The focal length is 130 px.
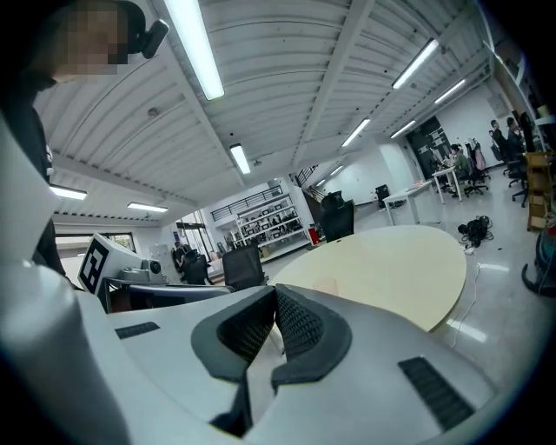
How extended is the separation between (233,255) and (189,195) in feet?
11.119

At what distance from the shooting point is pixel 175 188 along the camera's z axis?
2.964m

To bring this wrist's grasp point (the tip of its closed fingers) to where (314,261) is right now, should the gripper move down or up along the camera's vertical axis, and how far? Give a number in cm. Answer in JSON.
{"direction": "down", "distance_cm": 23.5}

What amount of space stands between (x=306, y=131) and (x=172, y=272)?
6.150 metres

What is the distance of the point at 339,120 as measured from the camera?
2.715 m

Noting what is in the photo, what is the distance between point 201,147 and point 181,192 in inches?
71.17

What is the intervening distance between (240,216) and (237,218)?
0.100 meters

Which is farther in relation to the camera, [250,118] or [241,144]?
[241,144]

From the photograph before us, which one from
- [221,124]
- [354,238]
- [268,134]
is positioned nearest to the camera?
[354,238]

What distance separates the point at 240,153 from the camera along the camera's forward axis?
7.540 feet

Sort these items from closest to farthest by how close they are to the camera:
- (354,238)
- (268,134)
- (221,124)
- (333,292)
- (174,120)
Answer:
(333,292) < (354,238) < (174,120) < (221,124) < (268,134)

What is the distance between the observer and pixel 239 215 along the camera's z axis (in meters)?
4.129

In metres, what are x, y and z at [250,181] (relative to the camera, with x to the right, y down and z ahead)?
(-0.838, -1.339, 4.410)

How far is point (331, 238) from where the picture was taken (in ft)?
4.492

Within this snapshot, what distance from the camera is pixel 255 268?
1.244m

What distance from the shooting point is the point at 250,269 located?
1.263m

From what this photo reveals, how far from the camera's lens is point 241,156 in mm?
2408

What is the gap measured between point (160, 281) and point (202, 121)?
210.5 cm

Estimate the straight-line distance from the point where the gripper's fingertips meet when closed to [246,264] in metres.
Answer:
1.294

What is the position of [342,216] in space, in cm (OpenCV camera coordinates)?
(74.2, -3.4, 134.8)

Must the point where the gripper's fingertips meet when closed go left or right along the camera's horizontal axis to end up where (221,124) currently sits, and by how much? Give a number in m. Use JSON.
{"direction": "left", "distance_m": 0.902}

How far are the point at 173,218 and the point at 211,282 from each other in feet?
11.901

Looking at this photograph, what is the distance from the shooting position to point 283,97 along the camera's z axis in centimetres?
173.6

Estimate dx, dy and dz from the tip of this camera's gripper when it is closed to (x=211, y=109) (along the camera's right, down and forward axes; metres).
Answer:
(-0.928, -1.679, 1.389)

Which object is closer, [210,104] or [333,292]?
[333,292]

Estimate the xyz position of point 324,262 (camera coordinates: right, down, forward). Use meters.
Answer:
(0.314, 0.273, 0.784)
